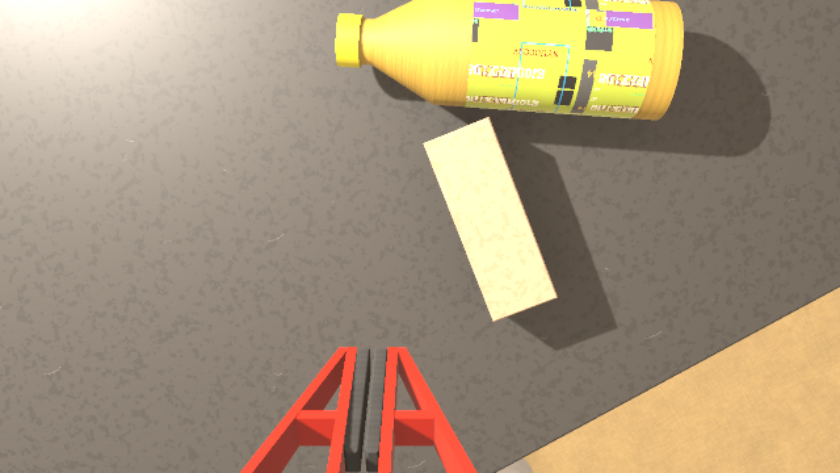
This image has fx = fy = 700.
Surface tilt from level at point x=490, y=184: 0°
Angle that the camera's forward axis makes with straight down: 8°
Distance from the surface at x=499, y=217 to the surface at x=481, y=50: 9.5 cm
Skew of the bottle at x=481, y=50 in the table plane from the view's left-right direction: 4°
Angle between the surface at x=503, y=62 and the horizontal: 17°
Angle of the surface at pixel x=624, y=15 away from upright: 52°
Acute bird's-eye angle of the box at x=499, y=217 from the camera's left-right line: 68°
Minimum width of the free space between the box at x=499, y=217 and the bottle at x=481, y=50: 0.5 cm
